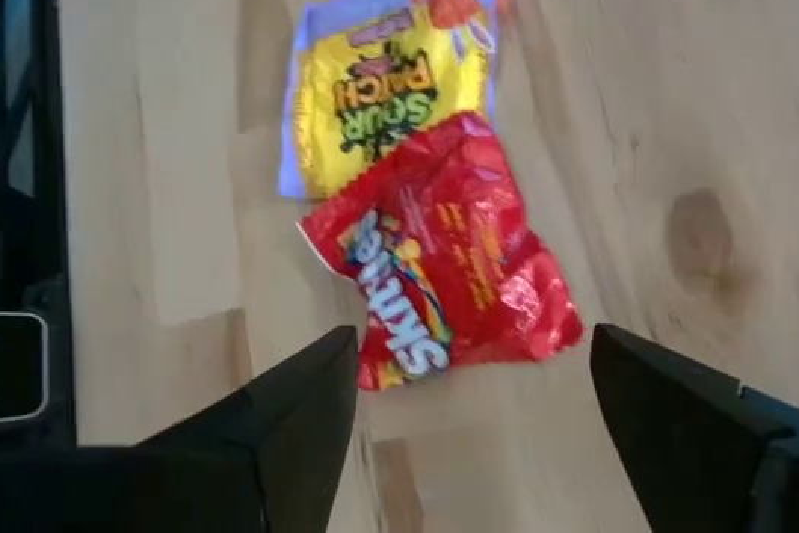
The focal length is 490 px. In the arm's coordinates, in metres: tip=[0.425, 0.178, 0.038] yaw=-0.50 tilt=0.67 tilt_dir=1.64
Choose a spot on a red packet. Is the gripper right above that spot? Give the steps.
Red packet: pixel (449, 277)
Going straight down, the gripper lands at: (518, 347)
Offset right in the picture ≈ -0.019 m
Offset up in the picture ≈ 0.019 m
Picture right, in the arm's axes = (cos(yaw), sin(yaw)) = (cos(-0.50), sin(-0.50)) = (0.878, -0.479)
Picture up, in the arm's axes = (-sin(yaw), cos(yaw)) = (0.479, 0.878)
Move = offset right · picture right + offset up · picture up = -0.019 · (0.878, -0.479) + 0.019 · (0.479, 0.878) = (-0.008, 0.026) m
Goal = tip + move = (0.425, 0.178) + (-0.008, 0.026) = (0.417, 0.204) m
Distance to move = √((-0.008)² + 0.026²) = 0.027 m
Lined up (within 0.02 m)? 0.027 ≥ 0.02, so no
